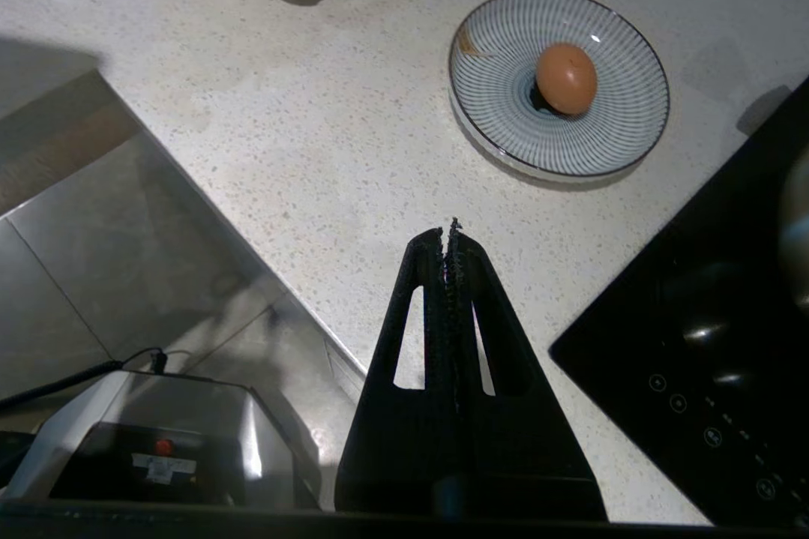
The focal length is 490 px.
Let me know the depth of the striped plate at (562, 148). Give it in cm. I'd estimate 38.1 centimetres.
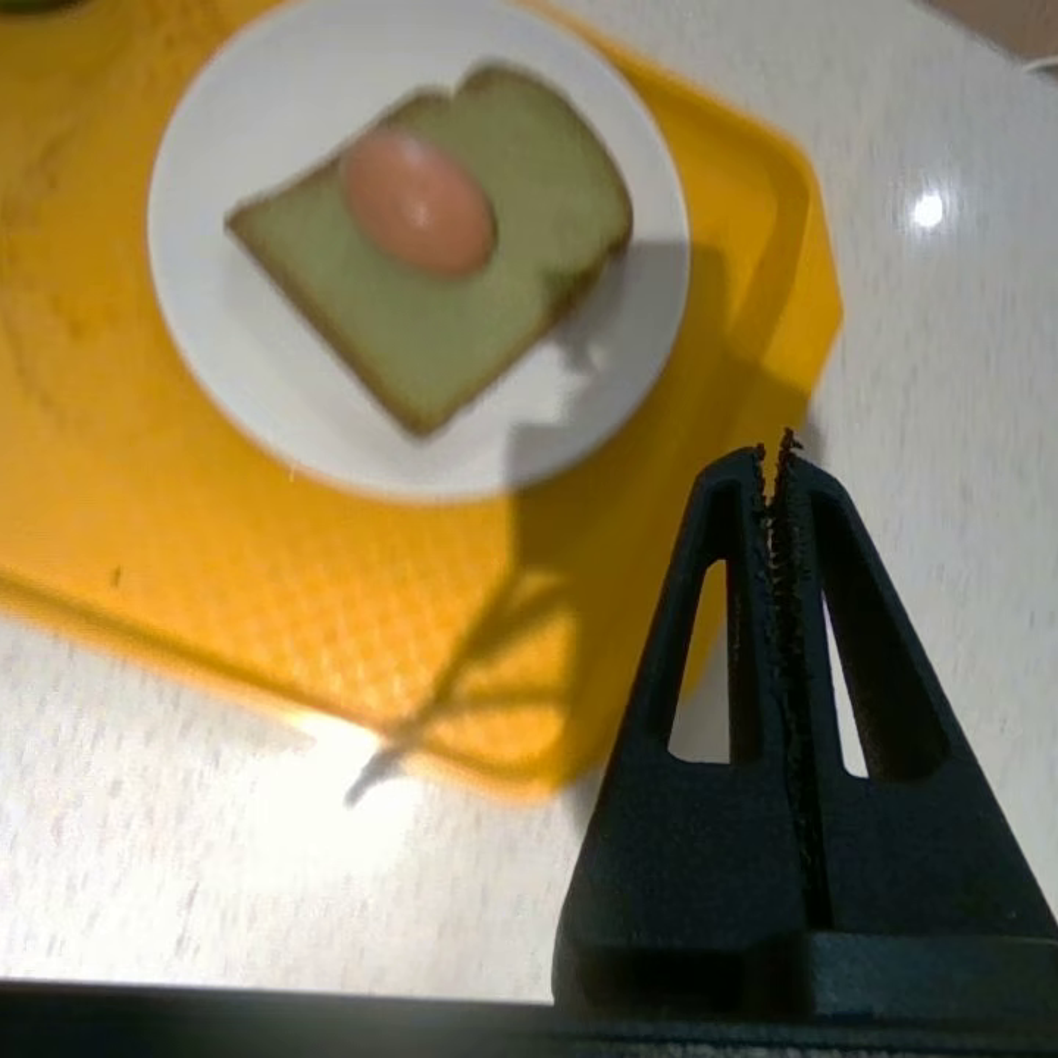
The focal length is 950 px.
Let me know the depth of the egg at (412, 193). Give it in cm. I'd estimate 33.4 centimetres.
